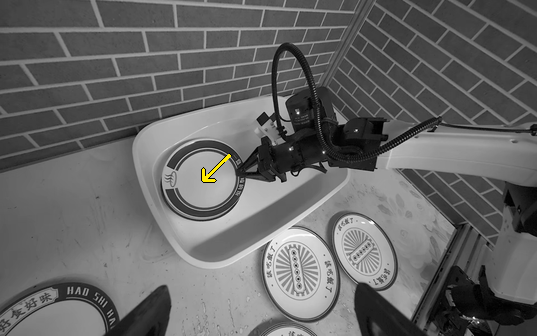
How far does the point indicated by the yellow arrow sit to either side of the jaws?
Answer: 0.129 m to the left
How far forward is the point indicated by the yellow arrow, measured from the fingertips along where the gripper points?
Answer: 0.334 m
